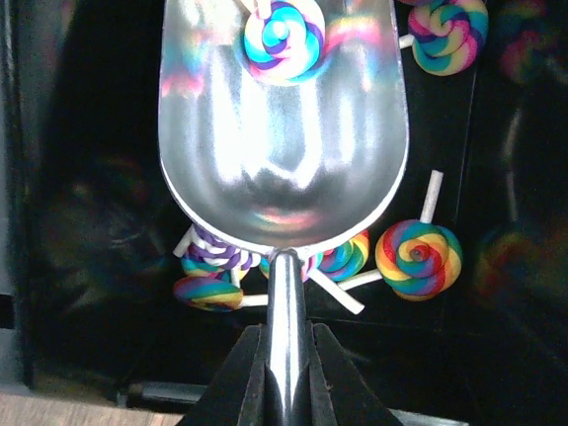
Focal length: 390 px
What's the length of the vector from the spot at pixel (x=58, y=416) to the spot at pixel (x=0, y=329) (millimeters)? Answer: Estimated: 125 millimeters.
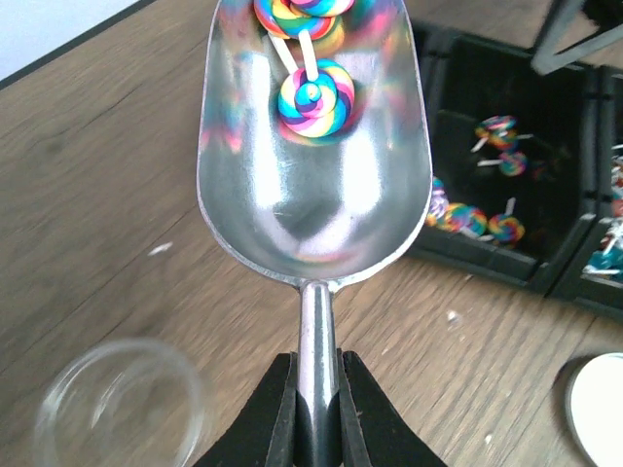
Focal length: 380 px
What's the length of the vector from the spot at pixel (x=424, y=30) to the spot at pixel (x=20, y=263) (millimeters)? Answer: Estimated: 365 millimeters.
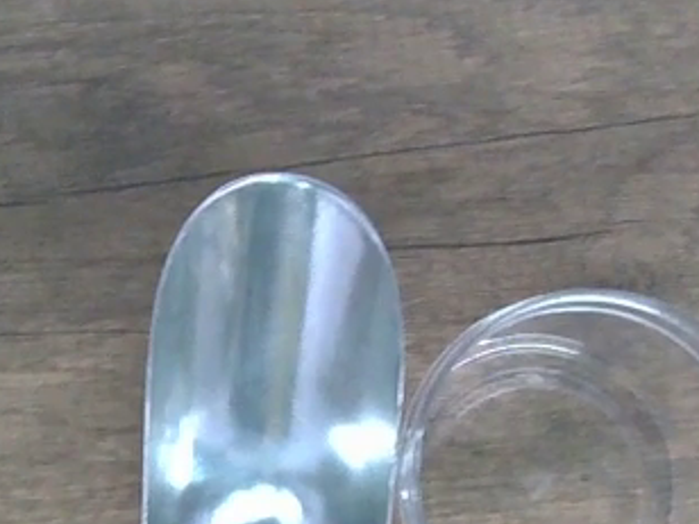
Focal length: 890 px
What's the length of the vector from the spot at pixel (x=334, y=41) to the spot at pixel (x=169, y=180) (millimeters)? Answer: Estimated: 65 millimeters.
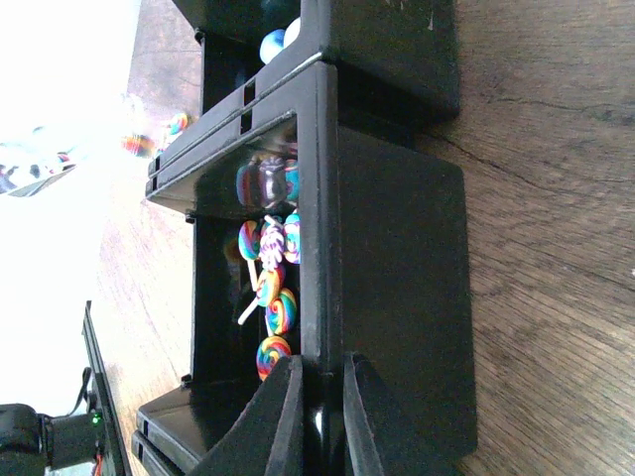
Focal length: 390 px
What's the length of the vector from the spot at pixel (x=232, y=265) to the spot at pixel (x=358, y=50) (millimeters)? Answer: Estimated: 170 millimeters.
